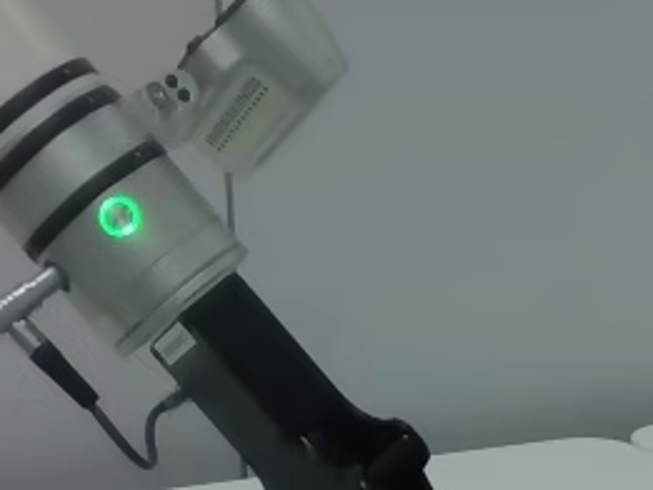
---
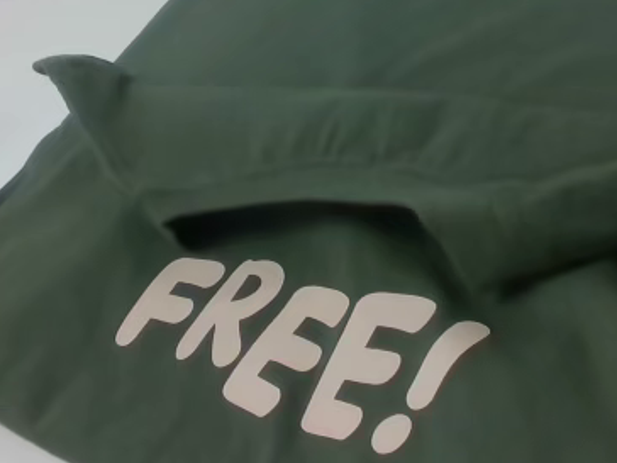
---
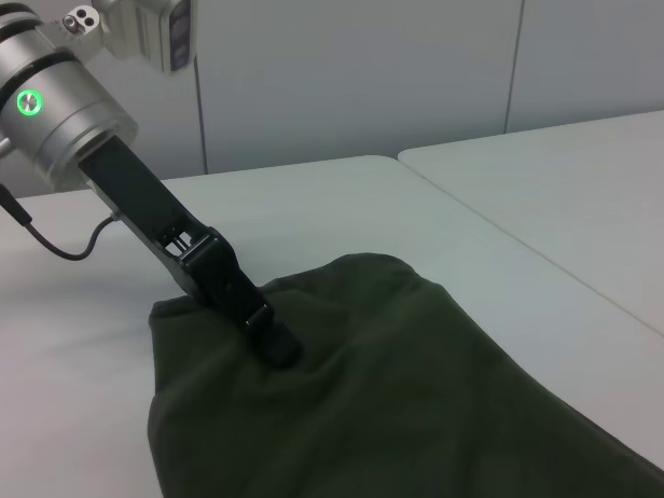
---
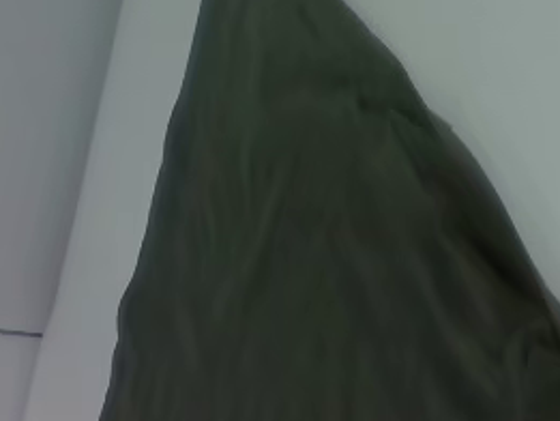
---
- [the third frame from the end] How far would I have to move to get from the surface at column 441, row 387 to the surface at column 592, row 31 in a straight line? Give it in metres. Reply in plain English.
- The surface at column 441, row 387 and the surface at column 592, row 31 sit about 0.167 m from each other.
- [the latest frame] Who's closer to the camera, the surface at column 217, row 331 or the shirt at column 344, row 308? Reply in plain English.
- Looking at the surface at column 217, row 331 and the shirt at column 344, row 308, what sits nearer the lens is the shirt at column 344, row 308.
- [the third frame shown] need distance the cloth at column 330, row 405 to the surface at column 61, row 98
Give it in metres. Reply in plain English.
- The distance separating the cloth at column 330, row 405 and the surface at column 61, row 98 is roughly 0.218 m.
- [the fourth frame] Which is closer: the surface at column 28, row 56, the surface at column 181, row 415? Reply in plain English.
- Comparing how far the surface at column 28, row 56 and the surface at column 181, row 415 are from the camera, the nearer is the surface at column 181, row 415.
